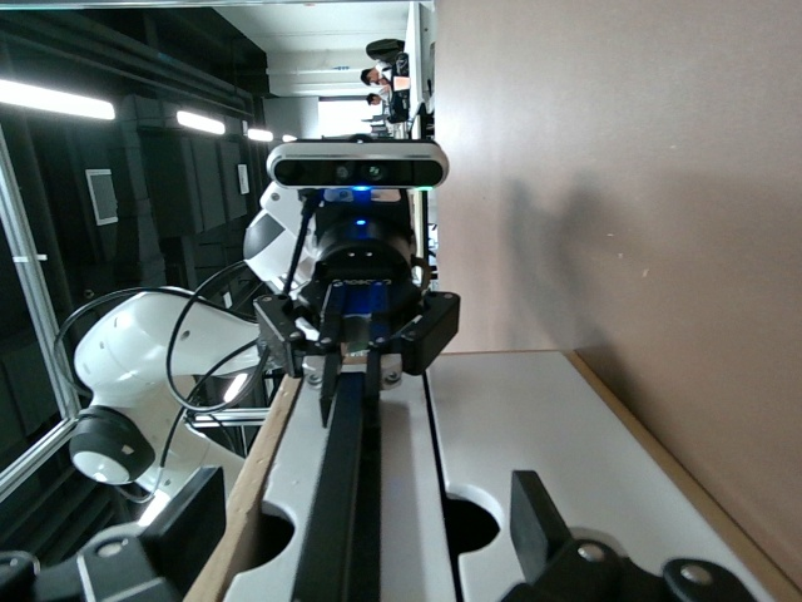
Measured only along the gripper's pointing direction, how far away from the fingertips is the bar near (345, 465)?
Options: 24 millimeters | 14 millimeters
14 millimeters
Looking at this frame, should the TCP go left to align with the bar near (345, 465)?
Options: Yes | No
Yes
